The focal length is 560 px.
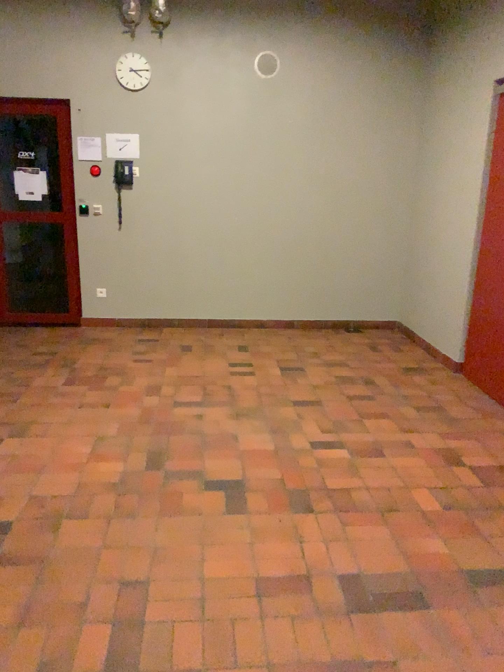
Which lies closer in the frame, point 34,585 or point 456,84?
point 34,585

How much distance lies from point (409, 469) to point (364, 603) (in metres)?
1.06

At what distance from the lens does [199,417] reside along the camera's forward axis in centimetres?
353

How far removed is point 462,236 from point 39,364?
3.45 m

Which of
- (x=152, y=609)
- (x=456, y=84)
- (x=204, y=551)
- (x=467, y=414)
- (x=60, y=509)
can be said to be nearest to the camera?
(x=152, y=609)

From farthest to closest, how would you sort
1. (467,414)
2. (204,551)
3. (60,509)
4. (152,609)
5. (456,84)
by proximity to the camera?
(456,84) → (467,414) → (60,509) → (204,551) → (152,609)

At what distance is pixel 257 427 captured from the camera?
3404 millimetres

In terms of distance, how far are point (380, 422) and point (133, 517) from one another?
172cm

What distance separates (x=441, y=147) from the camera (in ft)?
16.0

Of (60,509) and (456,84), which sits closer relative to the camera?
(60,509)

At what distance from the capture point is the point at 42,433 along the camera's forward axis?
3.23m

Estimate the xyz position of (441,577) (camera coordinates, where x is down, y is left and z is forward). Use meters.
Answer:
(0.96, -0.73, 2.15)

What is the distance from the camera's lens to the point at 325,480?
2830mm

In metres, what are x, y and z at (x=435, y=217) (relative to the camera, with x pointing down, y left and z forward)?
(-0.98, -1.64, 4.96)

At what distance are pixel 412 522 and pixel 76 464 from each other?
168 centimetres

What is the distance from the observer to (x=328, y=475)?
9.45ft

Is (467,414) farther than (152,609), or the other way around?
(467,414)

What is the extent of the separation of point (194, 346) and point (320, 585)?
10.0 feet

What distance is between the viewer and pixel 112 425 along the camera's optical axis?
3.36 m

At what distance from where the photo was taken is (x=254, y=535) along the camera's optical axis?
2383mm

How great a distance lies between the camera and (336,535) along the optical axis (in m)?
2.39

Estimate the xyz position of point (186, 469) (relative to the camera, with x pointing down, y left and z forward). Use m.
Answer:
(0.73, 0.33, 2.89)

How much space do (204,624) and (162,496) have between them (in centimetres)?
83
